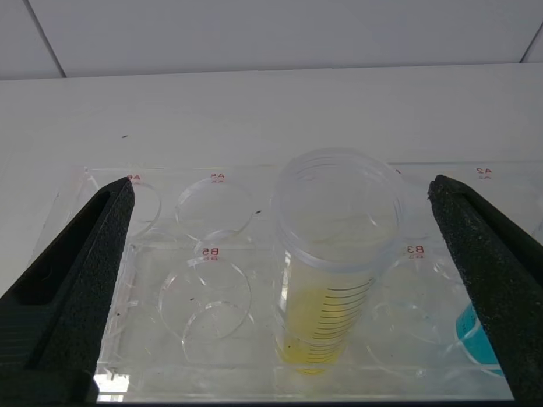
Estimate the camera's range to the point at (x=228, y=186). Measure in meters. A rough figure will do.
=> That's 0.25 meters.
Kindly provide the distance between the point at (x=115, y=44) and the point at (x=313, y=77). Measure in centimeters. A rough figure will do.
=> It's about 17 centimeters.
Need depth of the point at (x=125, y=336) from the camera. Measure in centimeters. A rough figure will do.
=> Depth: 19 centimeters.
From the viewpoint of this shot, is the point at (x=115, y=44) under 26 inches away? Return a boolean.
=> true
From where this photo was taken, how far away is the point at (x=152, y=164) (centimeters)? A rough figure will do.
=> It's 27 centimeters away.
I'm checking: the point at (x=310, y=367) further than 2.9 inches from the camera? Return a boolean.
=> true
